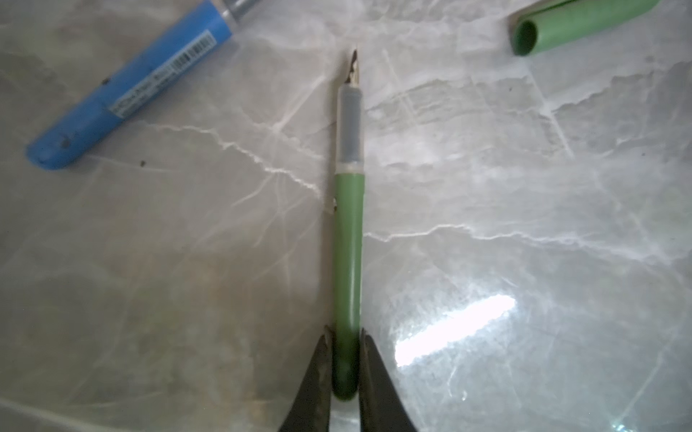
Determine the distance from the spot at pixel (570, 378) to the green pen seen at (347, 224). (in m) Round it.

0.12 meters

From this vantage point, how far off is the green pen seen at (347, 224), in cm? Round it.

9 centimeters

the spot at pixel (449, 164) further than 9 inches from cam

no

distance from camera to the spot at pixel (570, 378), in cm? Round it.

11 centimeters

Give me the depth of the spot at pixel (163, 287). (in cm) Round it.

9 centimeters

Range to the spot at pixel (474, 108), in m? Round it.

0.10 meters

